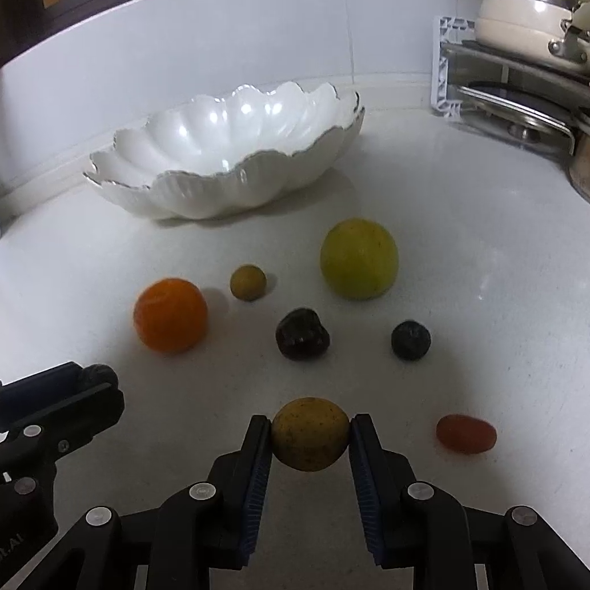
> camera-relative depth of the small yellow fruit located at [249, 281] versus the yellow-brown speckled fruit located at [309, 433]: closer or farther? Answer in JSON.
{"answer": "farther"}
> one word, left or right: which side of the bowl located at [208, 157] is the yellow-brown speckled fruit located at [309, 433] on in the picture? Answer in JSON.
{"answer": "right"}
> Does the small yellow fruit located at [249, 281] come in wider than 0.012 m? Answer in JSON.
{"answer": true}
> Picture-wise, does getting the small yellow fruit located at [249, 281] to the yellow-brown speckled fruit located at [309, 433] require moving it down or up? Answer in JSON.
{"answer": "down"}
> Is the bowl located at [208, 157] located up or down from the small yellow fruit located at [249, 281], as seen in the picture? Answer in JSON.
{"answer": "up"}
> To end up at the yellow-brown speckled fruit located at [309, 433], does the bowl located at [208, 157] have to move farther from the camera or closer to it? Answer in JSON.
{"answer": "closer"}
